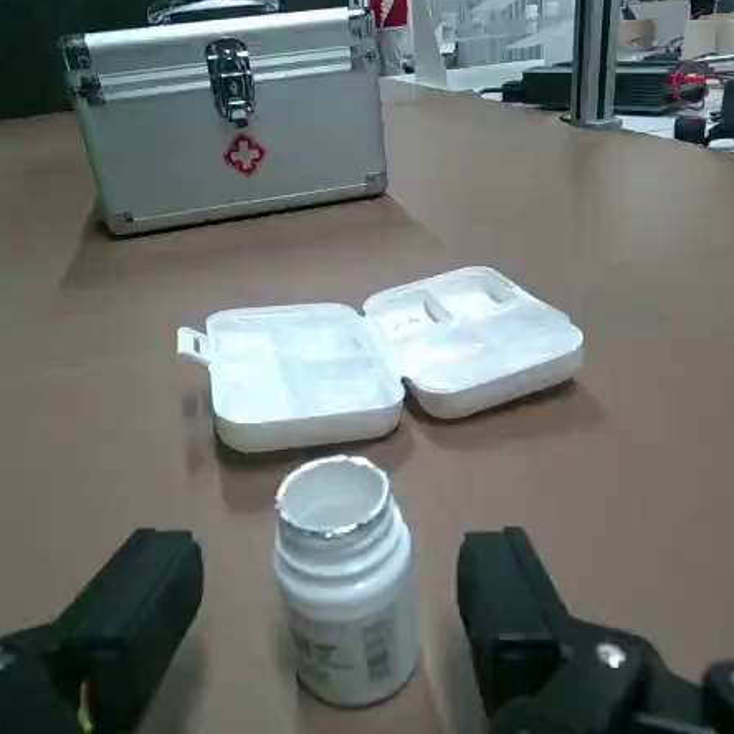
distance from the small white medicine bottle seen at (346, 604) to the white medicine box seen at (382, 356) is roughly 15.6 cm
Judging from the image, the small white medicine bottle seen at (346, 604) is about 6.1 cm long.
From the image, the width of the small white medicine bottle seen at (346, 604) is estimated at 2.9 cm.
